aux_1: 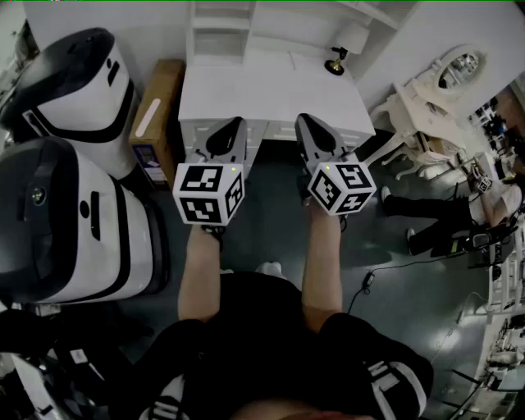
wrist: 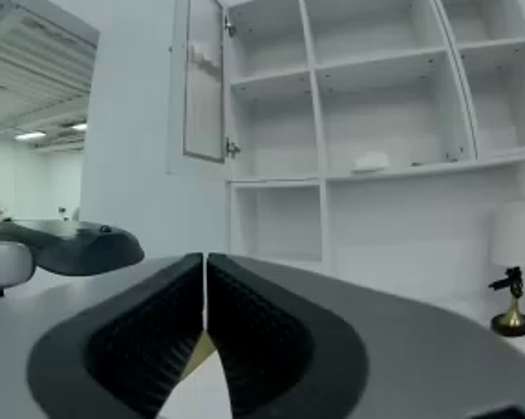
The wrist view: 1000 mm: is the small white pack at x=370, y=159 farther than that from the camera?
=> nope
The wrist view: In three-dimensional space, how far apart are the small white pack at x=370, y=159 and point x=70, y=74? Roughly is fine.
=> Roughly 3192 mm in a straight line.
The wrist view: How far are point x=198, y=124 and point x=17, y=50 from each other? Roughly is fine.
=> It comes to 2703 mm.
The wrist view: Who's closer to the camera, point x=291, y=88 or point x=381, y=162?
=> point x=381, y=162
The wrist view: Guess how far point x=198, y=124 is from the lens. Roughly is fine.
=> Roughly 676 mm from the viewpoint.
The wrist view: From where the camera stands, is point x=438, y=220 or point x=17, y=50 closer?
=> The closer one is point x=438, y=220.
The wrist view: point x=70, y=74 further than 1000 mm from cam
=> yep
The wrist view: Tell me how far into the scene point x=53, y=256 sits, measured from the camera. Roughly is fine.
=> It's 765 mm away.
